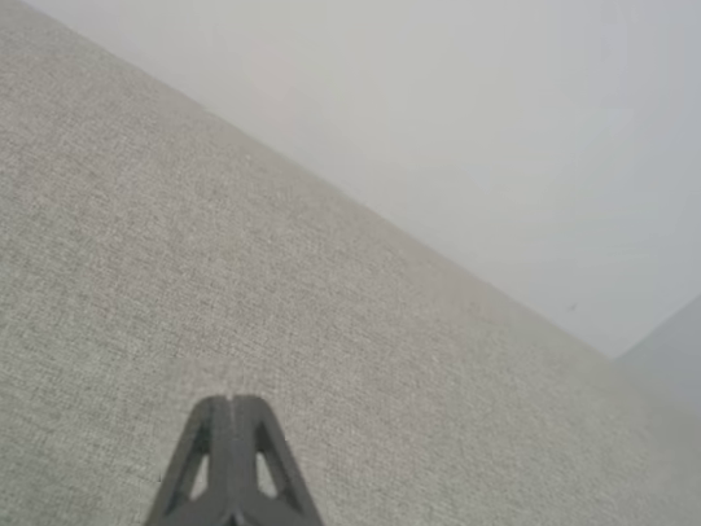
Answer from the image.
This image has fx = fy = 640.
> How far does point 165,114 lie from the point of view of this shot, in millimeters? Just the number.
327
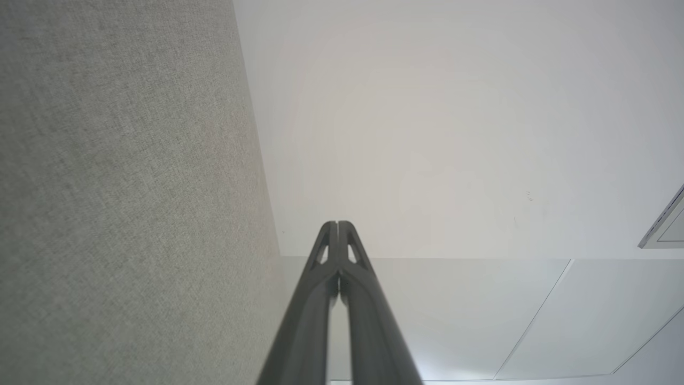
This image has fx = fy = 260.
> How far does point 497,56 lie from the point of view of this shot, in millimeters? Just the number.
406
